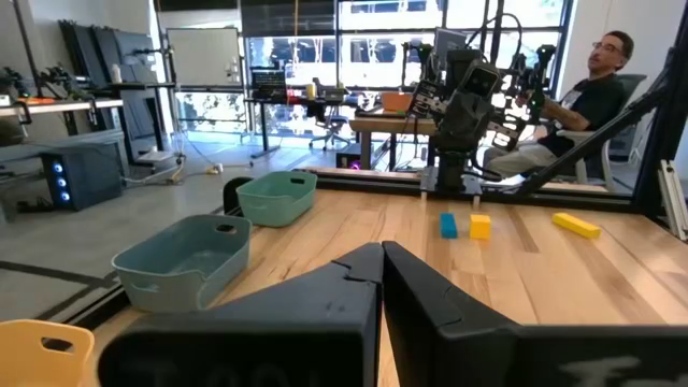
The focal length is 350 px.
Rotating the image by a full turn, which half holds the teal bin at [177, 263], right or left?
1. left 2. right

1

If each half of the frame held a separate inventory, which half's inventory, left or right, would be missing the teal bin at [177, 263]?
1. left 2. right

2

